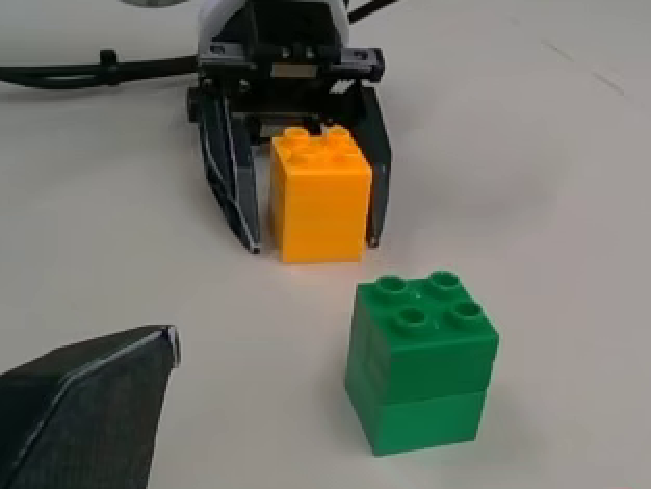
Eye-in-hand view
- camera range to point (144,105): 0.410 m.
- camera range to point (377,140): 0.327 m.
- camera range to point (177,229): 0.314 m.
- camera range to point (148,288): 0.281 m.
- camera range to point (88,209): 0.322 m.
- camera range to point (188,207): 0.329 m.
